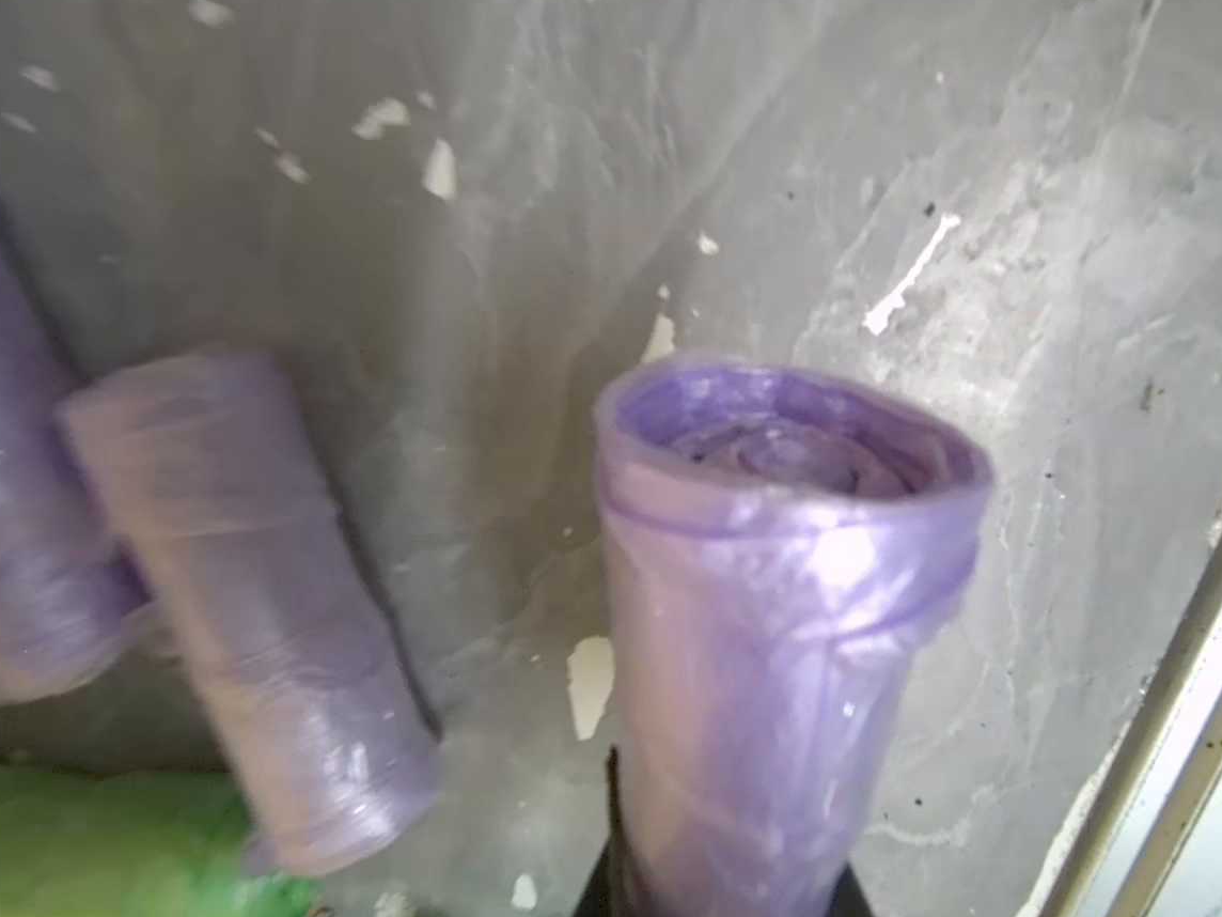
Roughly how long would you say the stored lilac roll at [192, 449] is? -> 9.9 centimetres.
